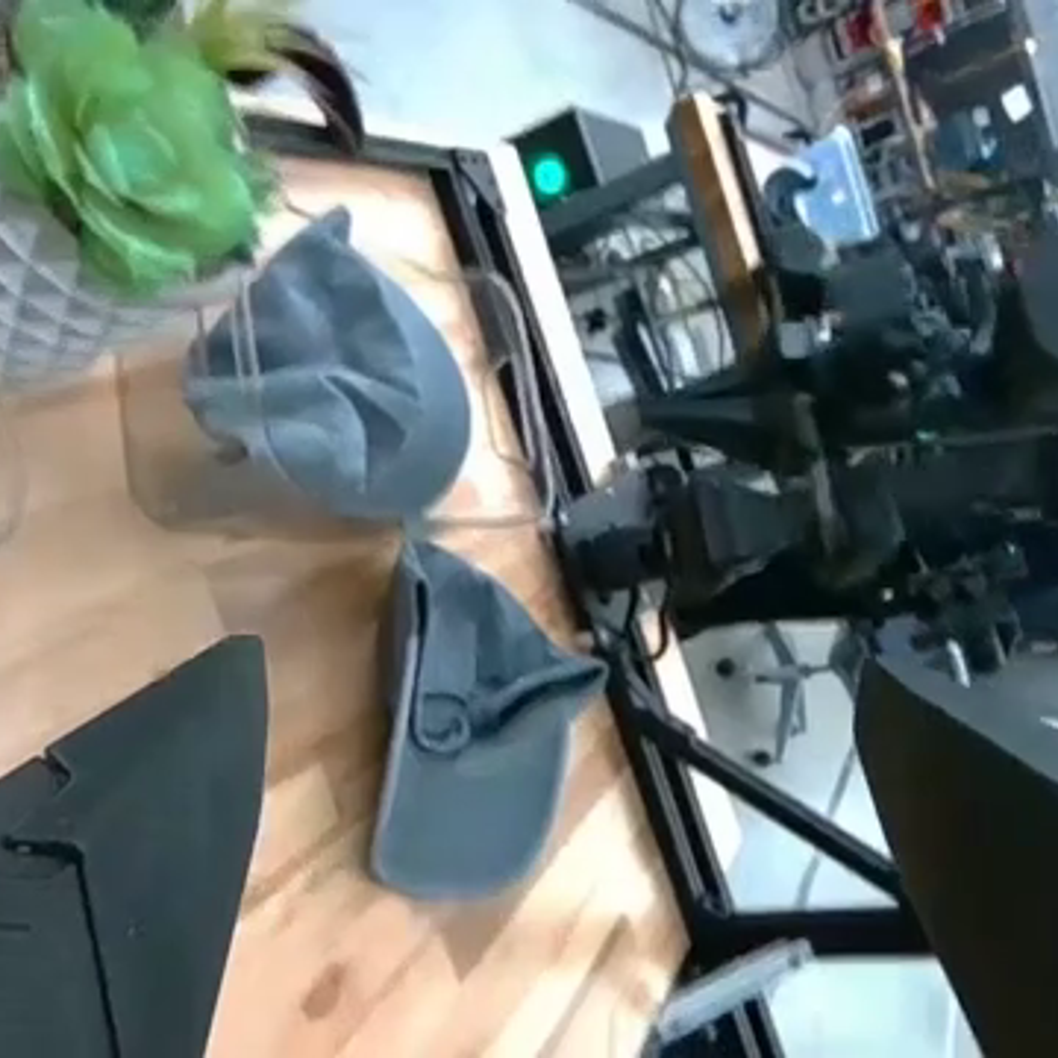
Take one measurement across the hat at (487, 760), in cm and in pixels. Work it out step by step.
True size ≈ 21.5 cm
Edge pixels: (478, 898), (499, 585)
Size in pixels = √((499 − 478)² + (898 − 585)²) = 314 px
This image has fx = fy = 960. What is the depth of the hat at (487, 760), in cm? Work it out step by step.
Distance = focal length × true size ÷ size in pixels = 960 × 21.5 ÷ 314 = 65.7 cm
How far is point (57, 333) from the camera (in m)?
0.374
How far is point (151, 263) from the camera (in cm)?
33.9
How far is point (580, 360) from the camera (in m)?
0.958
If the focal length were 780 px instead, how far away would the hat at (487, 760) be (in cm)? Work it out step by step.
Distance = focal length × true size ÷ size in pixels = 780 × 21.5 ÷ 314 = 53.4 cm
